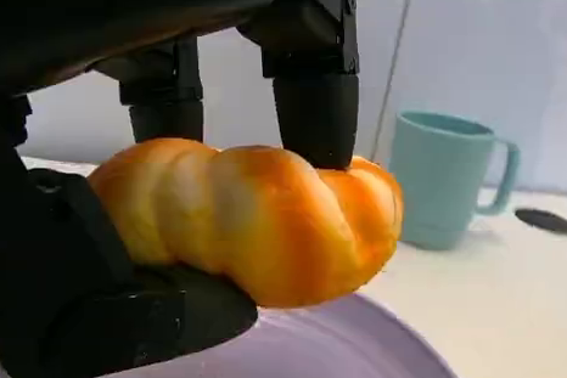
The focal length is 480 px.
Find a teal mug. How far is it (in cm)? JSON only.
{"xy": [441, 153], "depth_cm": 35.1}
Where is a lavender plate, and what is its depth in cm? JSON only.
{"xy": [341, 357], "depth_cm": 22.2}
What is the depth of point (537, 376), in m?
0.242
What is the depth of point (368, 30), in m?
0.467
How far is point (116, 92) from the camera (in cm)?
44.8
